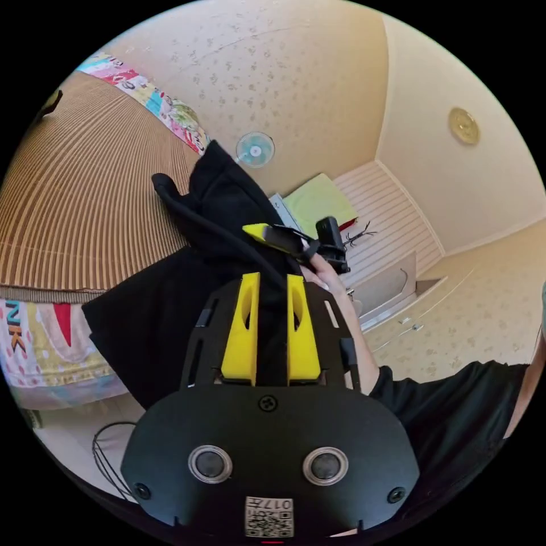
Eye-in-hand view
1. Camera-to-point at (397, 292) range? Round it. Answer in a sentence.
The camera is separated from the point at (397, 292) by 228 cm.
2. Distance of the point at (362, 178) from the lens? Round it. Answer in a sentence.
In camera coordinates, the point at (362, 178) has a depth of 261 cm.
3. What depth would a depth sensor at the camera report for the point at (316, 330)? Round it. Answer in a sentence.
Looking through the camera, the point at (316, 330) is about 8 cm away.
